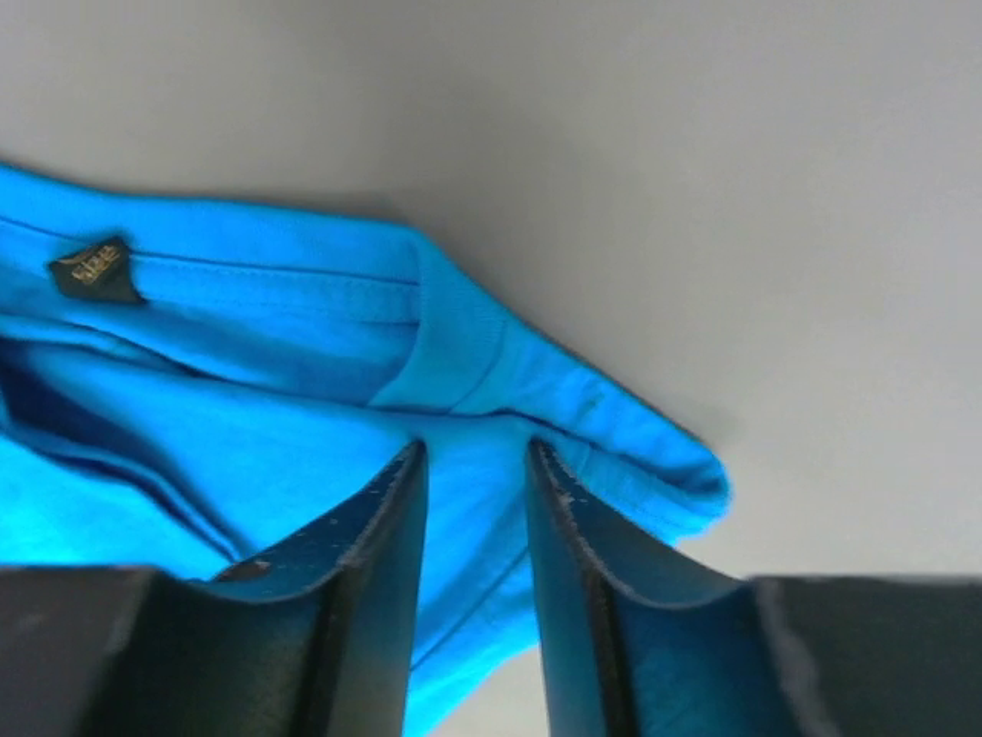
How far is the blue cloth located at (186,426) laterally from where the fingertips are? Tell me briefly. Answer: Approximately 71mm to the left.
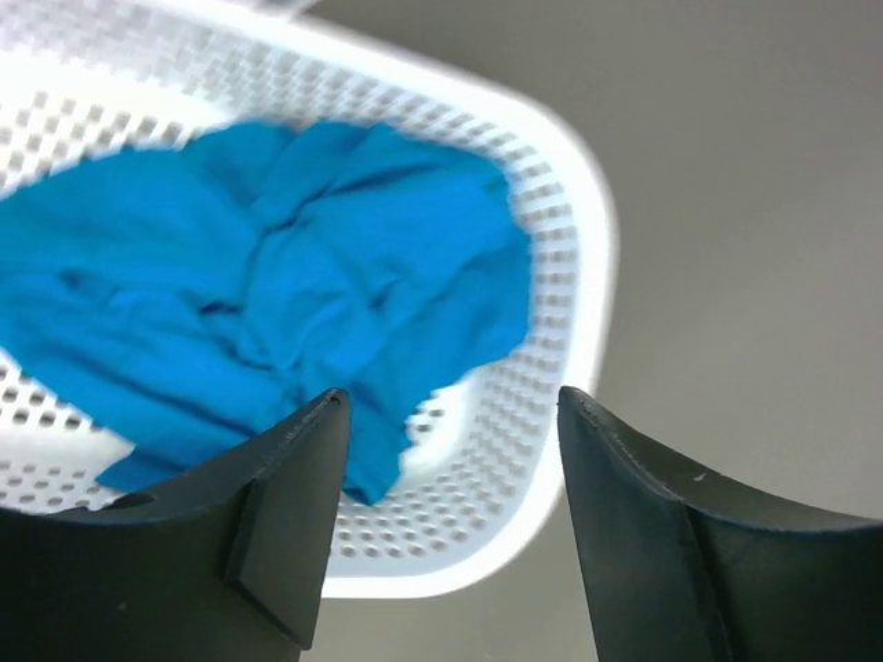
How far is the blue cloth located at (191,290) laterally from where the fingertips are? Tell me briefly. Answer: Approximately 131mm to the left.
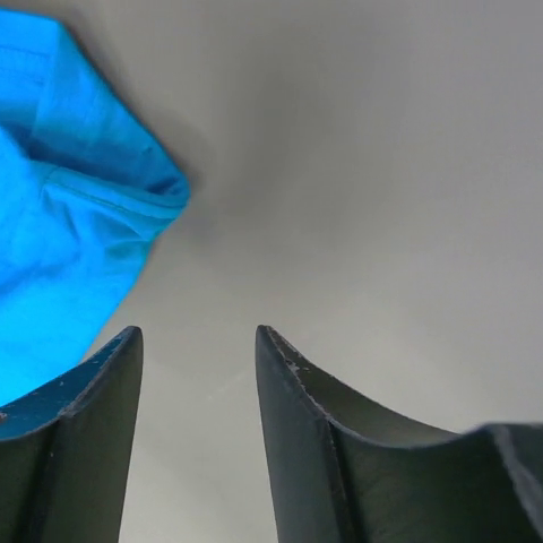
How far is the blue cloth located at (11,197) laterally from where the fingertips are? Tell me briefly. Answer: Approximately 76mm to the left.
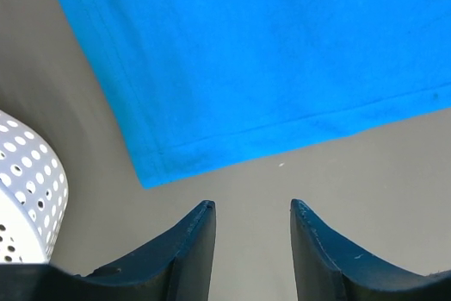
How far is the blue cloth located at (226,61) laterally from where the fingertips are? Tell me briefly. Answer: Approximately 16mm to the left.
